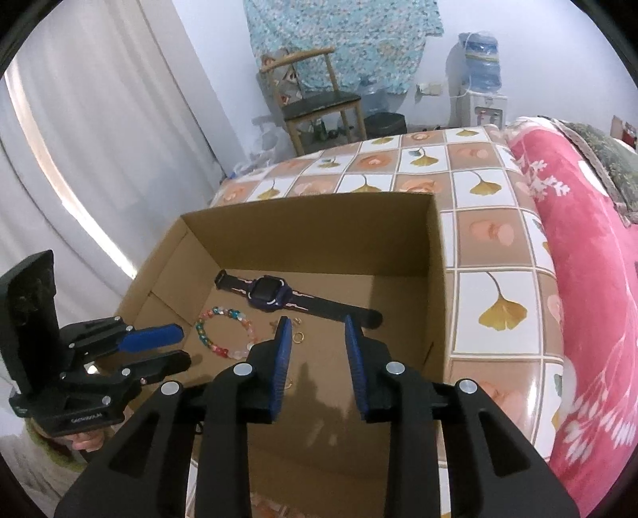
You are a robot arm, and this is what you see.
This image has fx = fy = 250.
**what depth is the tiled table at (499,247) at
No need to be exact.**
about 22 cm

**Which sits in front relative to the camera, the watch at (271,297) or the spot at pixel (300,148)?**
the watch at (271,297)

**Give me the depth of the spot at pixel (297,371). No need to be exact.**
about 22 cm

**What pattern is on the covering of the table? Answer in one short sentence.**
It has a grid of white and beige squares with yellow ginkgo leaves.

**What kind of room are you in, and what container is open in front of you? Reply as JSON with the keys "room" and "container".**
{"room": "bedroom", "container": "cardboard box"}

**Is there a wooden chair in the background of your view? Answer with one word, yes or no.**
Yes

